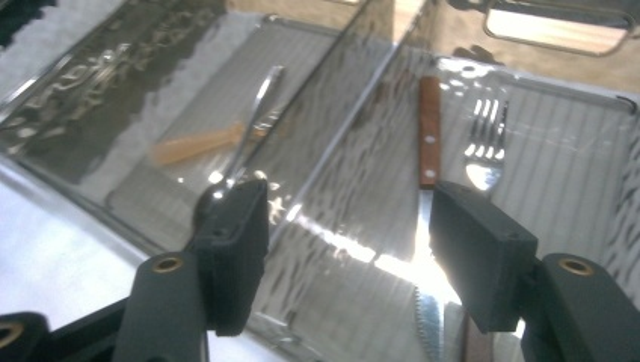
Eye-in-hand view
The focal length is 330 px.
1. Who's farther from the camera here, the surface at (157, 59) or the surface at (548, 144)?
the surface at (157, 59)
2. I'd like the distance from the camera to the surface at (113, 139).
29.9cm
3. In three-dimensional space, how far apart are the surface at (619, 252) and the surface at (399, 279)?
12.0cm
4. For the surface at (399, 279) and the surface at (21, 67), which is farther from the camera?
the surface at (21, 67)
